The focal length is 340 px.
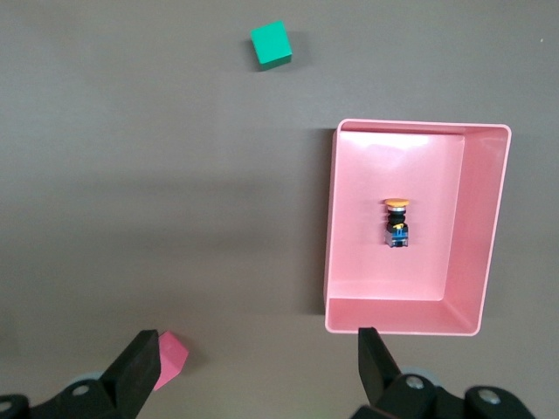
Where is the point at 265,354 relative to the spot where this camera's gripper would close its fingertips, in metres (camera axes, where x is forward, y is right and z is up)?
(0.480, -0.019, -0.215)

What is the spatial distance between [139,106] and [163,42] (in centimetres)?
10.9

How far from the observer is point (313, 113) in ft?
1.82

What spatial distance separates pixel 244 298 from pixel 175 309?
132mm

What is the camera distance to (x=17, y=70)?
0.54 metres

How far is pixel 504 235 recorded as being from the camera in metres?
0.59

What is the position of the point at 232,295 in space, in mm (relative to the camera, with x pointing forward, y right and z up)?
(619, -89, -155)

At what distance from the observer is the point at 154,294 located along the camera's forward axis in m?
0.62

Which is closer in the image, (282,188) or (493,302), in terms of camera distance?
(282,188)

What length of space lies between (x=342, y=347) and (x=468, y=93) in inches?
19.58

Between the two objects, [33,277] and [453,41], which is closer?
[453,41]

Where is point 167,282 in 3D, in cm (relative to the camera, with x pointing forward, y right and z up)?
(61.4, -20.8, -13.0)

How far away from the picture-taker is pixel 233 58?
53.7cm

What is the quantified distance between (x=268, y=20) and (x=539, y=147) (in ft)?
1.62

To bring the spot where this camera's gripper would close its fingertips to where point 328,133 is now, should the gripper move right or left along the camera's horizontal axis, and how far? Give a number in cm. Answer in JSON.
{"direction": "right", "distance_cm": 8.9}

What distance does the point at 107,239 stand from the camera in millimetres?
599

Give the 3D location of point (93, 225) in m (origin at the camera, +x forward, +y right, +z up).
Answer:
(0.593, -0.332, -0.026)

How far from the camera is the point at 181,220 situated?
1.940ft

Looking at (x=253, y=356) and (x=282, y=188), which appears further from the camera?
(x=253, y=356)

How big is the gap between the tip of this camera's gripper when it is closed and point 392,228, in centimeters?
43.7

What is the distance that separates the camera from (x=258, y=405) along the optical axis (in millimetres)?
667

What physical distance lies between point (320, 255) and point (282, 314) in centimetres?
13.4

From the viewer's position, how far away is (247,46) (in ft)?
1.75

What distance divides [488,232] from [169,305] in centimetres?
54.8

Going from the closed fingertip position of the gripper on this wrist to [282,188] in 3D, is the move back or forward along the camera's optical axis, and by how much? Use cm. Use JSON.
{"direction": "forward", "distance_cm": 41.6}
